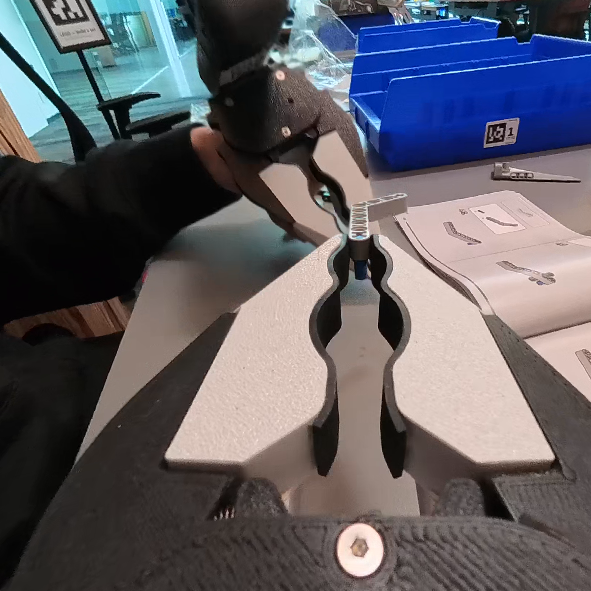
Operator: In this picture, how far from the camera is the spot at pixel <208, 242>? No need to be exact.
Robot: 38 centimeters
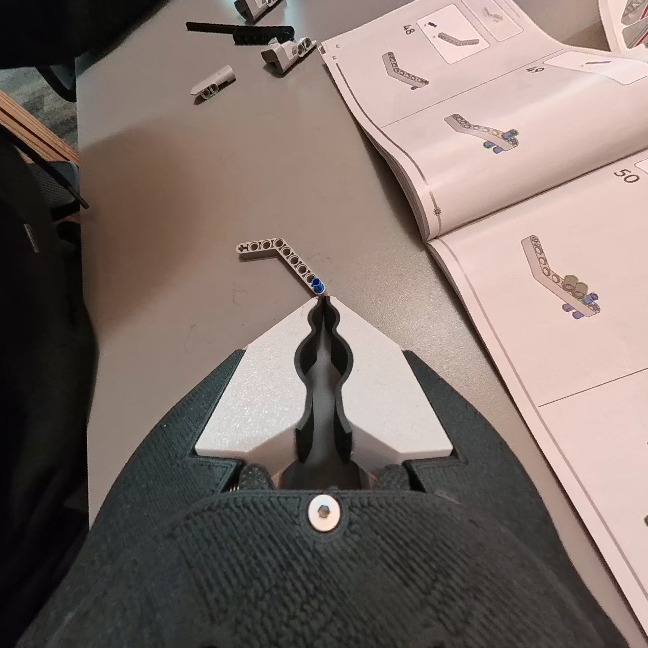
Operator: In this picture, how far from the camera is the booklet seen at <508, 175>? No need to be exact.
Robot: 13 centimeters
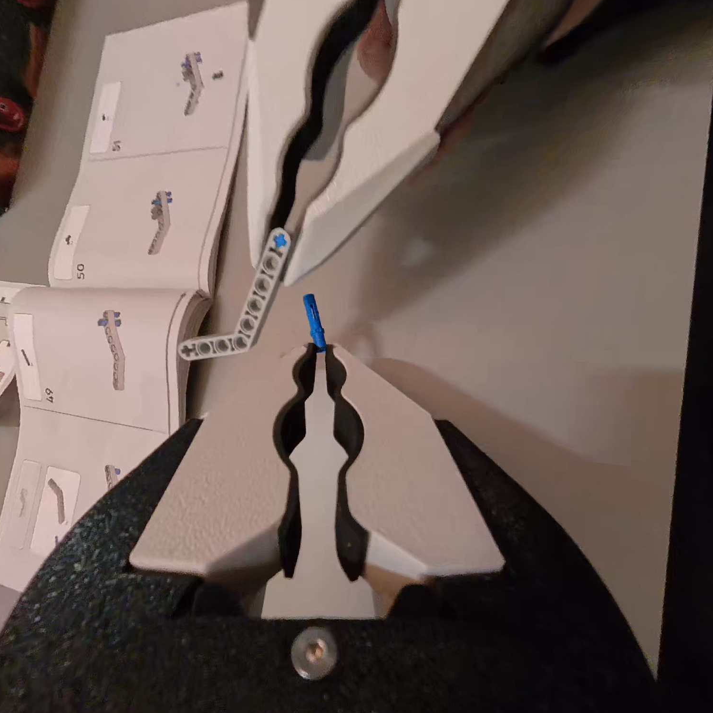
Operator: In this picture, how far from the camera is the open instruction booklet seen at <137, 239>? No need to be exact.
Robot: 23 centimeters
